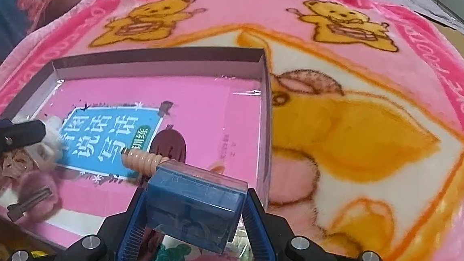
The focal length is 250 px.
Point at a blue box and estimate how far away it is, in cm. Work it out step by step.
Location: (194, 206)
Edge pixels: (146, 192), (239, 219)
Apparent size = sqrt((239 - 146)**2 + (219 - 192)**2) = 97 px
Actual size ~ 4.3 cm
Distance from the camera = focal length * actual size / apparent size = 250 * 4.3 / 97 = 11.1 cm
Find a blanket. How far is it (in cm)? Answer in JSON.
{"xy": [395, 155], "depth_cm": 17.6}
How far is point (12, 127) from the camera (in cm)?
14.3
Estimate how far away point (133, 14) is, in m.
0.475
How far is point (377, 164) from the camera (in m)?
0.176
